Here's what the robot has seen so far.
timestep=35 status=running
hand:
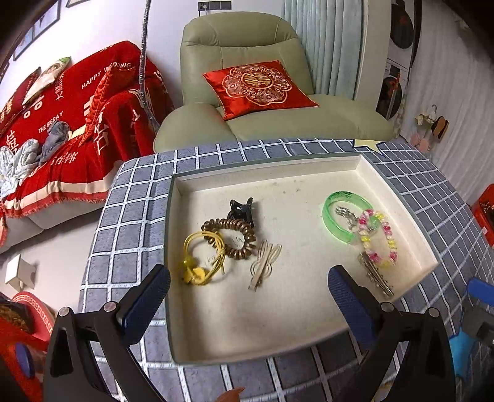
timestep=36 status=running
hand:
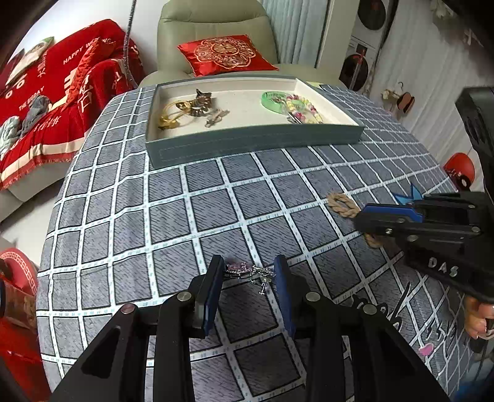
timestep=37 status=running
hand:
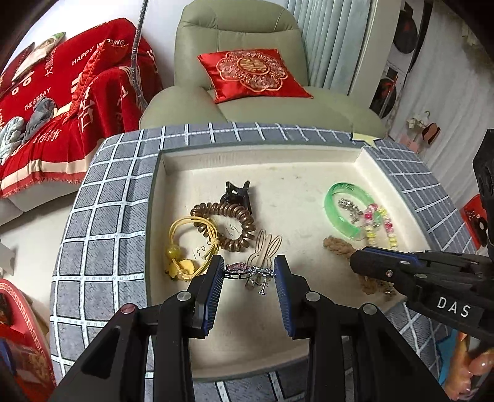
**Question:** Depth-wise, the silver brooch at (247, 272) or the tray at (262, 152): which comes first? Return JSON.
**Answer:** {"value": "silver brooch"}

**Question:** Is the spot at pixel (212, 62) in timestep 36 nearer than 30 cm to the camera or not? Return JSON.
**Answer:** {"value": false}

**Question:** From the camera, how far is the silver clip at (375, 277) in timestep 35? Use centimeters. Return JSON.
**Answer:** {"value_cm": 15.8}

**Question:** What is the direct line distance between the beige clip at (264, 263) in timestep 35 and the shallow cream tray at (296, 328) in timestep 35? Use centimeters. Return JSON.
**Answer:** {"value_cm": 6.9}

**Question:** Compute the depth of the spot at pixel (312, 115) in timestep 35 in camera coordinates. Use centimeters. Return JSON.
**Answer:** {"value_cm": 63.6}

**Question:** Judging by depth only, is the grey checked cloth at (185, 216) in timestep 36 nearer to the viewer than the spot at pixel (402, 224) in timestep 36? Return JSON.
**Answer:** {"value": false}

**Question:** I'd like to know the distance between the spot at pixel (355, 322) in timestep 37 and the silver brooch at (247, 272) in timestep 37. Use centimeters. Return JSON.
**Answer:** {"value_cm": 8.1}

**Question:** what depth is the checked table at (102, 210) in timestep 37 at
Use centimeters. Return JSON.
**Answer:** {"value_cm": 16.4}

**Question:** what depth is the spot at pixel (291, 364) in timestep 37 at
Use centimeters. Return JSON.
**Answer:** {"value_cm": 8.4}

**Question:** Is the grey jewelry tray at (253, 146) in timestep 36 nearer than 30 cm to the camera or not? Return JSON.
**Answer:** {"value": true}

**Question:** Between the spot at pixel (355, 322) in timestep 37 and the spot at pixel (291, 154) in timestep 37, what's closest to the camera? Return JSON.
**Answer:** {"value": "spot at pixel (355, 322) in timestep 37"}

